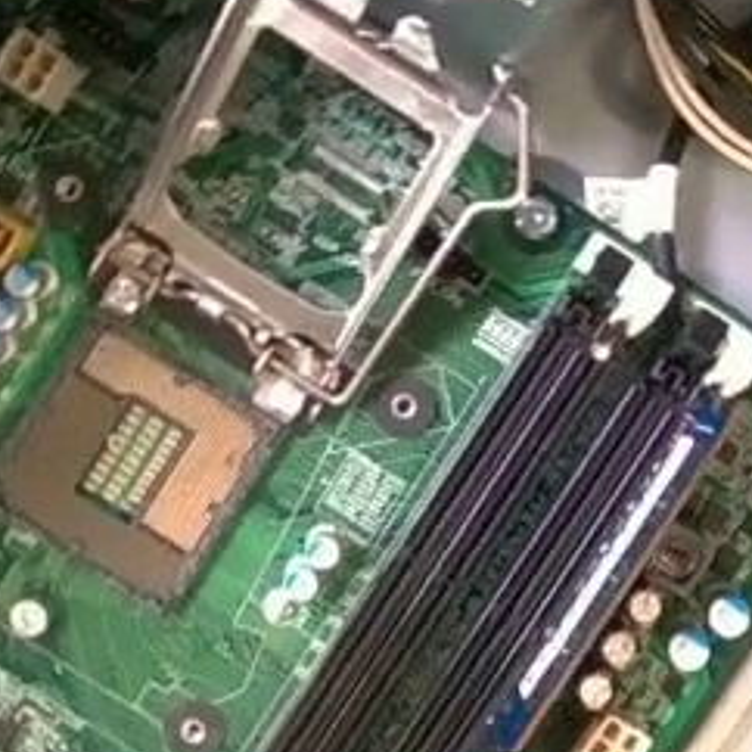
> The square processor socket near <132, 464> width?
About 41mm.
